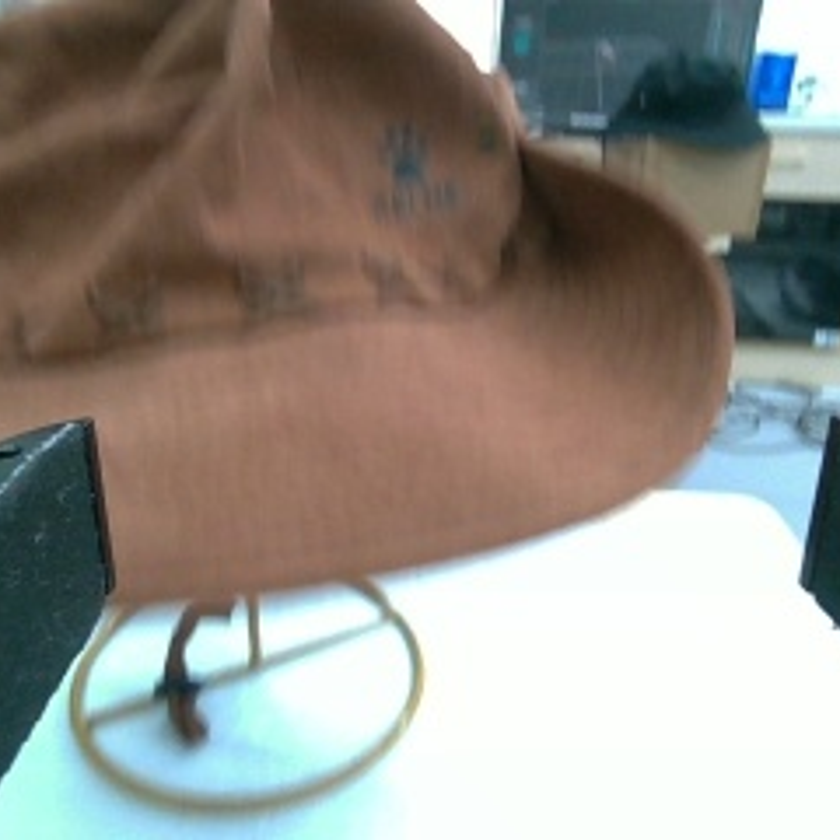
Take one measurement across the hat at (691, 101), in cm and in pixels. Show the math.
Physical size ≈ 14.8 cm
Opposite edges: (686, 140), (697, 56)
Size in pixels = √((697 − 686)² + (140 − 56)²) = 85 px
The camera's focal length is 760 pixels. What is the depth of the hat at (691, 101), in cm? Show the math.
Distance from the camera = focal length × physical size / size in pixels = 760 × 14.8 / 85 = 132.3 cm
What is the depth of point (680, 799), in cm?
29.2
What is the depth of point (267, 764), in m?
0.304
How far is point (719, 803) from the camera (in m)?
0.291
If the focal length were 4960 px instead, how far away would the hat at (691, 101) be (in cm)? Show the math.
Distance from the camera = focal length × physical size / size in pixels = 4960 × 14.8 / 85 = 863.6 cm
